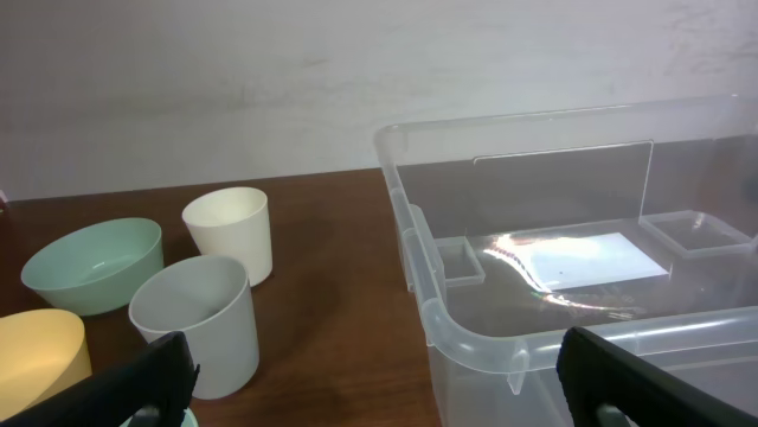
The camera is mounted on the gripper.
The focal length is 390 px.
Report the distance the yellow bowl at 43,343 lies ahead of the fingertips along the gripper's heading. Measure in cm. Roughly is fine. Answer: 15cm.
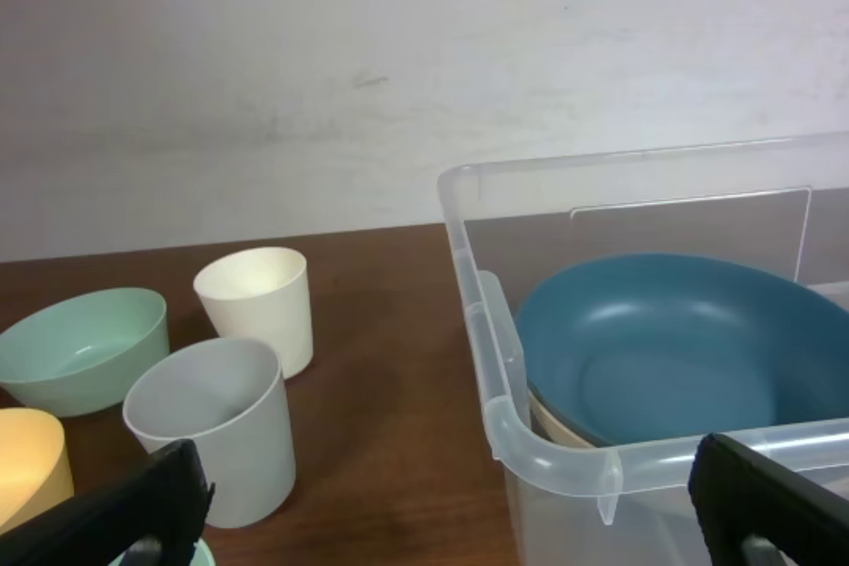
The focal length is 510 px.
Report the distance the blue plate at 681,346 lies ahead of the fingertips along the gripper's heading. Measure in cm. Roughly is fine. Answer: 23cm.
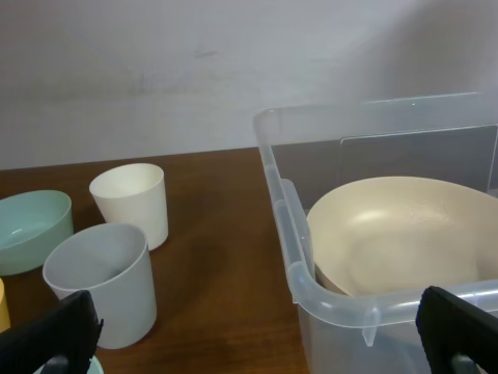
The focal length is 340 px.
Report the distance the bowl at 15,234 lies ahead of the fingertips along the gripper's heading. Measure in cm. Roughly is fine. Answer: 28cm.
